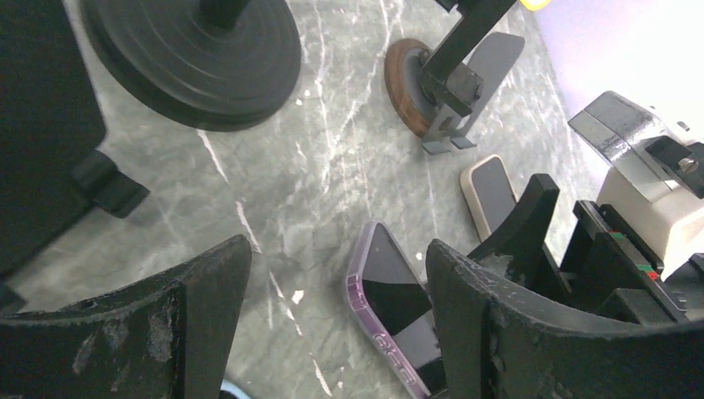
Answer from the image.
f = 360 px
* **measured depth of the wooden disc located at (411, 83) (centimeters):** 29.8
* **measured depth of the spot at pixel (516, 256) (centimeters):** 23.5
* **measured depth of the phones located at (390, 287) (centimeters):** 21.8
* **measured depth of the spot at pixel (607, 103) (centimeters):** 16.1
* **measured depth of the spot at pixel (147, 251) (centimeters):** 16.1
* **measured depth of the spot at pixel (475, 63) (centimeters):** 25.7
